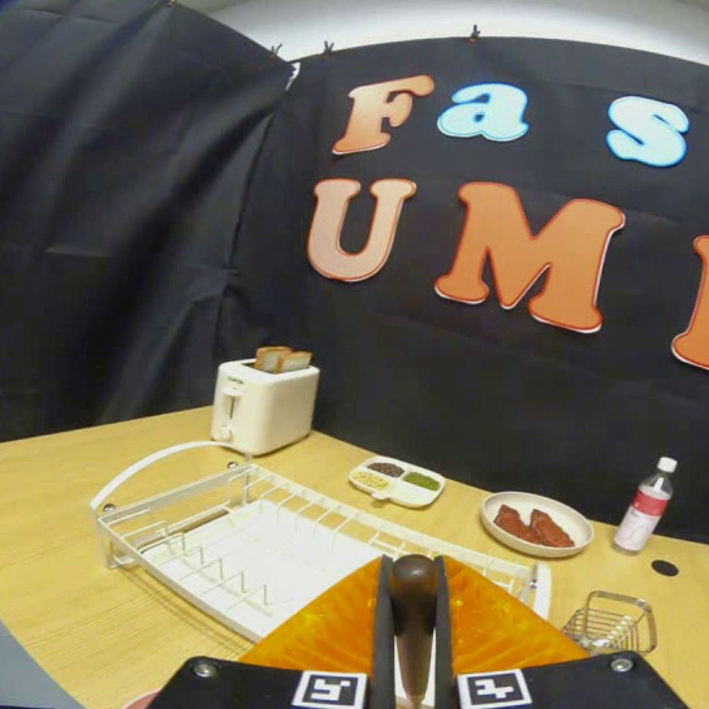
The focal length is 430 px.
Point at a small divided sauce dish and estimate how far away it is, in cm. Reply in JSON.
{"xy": [398, 480], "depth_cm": 66.7}
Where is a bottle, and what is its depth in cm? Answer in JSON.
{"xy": [645, 506], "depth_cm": 54.3}
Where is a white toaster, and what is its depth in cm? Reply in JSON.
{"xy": [264, 403], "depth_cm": 61.9}
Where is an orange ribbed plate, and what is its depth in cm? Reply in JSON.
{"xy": [314, 635], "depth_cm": 8.7}
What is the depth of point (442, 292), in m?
0.830
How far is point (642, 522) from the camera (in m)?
0.544
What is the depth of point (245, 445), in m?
0.618
